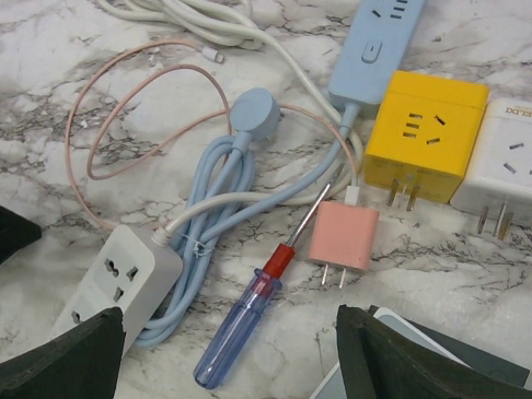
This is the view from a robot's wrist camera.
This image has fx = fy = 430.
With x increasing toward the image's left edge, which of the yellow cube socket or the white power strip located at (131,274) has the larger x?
The white power strip
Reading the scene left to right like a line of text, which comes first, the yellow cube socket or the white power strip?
The white power strip
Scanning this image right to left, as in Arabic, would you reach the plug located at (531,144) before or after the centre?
Before
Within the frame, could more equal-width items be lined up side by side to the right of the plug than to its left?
No
